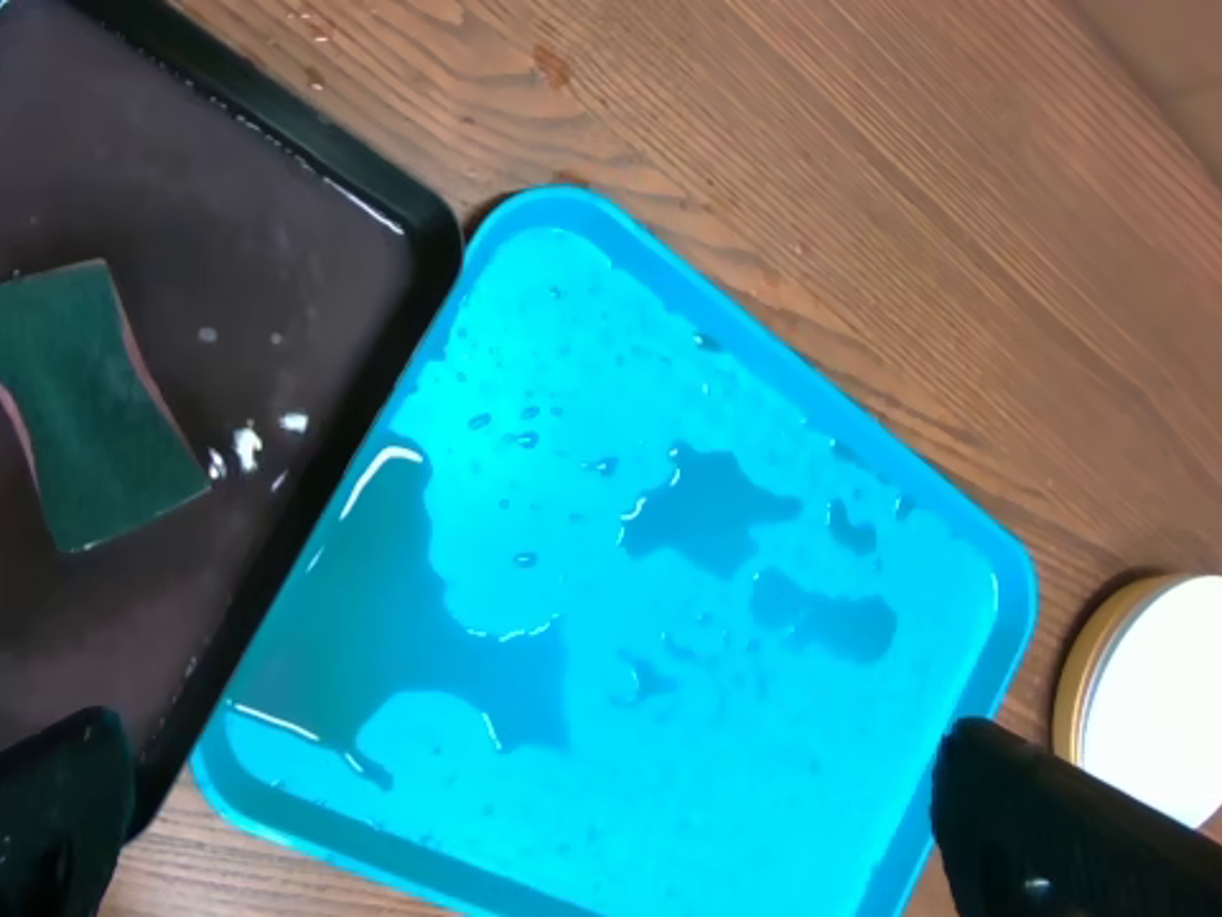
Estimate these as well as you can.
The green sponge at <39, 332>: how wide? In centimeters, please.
4.5 centimeters
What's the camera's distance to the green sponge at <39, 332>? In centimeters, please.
27.0 centimeters
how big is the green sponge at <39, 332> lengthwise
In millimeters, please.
89 millimeters
